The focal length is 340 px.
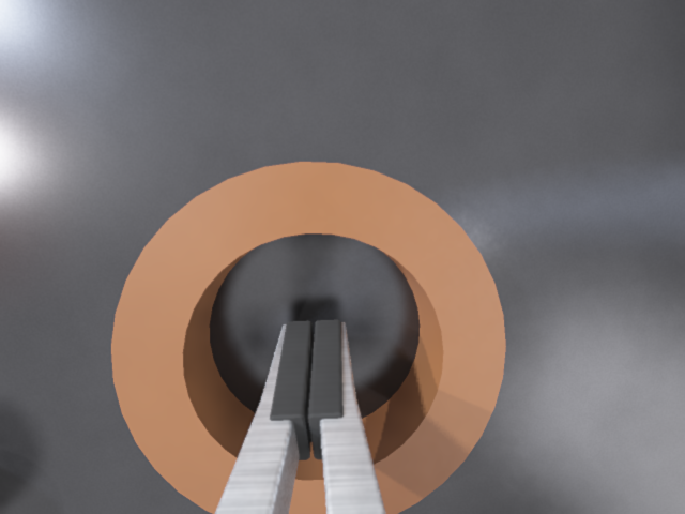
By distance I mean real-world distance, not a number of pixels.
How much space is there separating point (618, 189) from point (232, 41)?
14.3cm

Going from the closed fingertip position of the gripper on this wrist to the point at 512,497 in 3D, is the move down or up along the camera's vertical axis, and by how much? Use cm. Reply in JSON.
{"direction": "down", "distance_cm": 7.0}

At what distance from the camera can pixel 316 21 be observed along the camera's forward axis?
10.9 cm

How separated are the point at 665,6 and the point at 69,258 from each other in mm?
219

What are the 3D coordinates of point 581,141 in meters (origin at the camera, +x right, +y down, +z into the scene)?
(0.085, -0.041, 0.121)

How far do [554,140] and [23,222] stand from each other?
18.2 cm

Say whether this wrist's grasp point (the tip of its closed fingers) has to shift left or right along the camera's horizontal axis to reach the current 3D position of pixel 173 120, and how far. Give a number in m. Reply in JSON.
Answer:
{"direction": "left", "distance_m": 0.046}

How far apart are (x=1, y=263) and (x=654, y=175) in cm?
22.9

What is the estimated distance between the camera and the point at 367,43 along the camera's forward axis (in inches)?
4.39

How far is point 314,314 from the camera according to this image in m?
0.123

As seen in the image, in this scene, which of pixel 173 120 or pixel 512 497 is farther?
pixel 512 497

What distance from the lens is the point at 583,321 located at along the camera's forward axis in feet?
0.428

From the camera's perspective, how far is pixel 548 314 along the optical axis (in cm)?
12.9

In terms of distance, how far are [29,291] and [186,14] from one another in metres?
0.104

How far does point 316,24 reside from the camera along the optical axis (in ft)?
0.359

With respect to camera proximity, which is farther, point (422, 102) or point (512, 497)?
point (512, 497)

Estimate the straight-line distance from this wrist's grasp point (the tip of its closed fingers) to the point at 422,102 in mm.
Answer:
88

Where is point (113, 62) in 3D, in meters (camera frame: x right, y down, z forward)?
(-0.072, -0.061, 0.107)

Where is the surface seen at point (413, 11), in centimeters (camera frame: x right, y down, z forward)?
(2.3, -8.0, 11.1)

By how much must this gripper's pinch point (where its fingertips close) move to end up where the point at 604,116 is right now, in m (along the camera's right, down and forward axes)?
(0.101, -0.077, 0.007)

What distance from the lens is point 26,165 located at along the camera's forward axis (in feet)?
0.358

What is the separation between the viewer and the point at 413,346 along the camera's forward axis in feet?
0.416

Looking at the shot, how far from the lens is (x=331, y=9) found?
0.109 meters

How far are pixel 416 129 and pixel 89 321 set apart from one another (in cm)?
13.0
